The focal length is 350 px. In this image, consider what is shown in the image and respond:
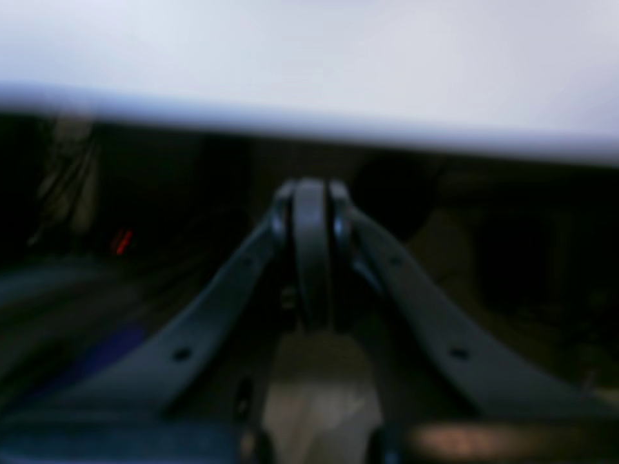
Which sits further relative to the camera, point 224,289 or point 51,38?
point 51,38

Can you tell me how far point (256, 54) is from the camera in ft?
0.65

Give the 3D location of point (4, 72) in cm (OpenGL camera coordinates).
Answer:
(-16.1, 8.4, -19.1)

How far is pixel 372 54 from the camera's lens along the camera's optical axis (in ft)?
0.66

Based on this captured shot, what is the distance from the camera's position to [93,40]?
19.2 cm

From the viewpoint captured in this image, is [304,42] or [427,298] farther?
[304,42]

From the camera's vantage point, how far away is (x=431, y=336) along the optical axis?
0.06 metres

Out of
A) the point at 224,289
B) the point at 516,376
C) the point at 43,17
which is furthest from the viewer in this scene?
the point at 43,17

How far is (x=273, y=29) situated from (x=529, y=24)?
15.1cm

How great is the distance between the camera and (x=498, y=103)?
0.21 m

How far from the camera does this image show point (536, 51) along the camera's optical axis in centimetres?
20.5

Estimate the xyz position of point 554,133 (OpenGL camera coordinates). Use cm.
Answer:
(15.1, 6.1, -21.1)

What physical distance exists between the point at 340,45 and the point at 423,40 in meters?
0.05

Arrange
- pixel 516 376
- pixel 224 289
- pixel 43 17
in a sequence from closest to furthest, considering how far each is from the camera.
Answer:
1. pixel 516 376
2. pixel 224 289
3. pixel 43 17

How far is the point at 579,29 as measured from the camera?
204mm

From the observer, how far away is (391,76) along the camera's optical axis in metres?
0.20

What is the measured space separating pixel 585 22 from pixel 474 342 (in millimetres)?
247

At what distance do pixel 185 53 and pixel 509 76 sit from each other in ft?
0.61

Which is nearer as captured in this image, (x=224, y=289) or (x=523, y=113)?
(x=224, y=289)

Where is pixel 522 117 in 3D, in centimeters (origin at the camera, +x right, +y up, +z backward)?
(12.9, 6.9, -20.8)

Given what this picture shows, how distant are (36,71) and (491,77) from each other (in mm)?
253

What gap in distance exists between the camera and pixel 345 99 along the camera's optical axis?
20.2 cm

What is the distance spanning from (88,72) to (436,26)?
19.4 centimetres
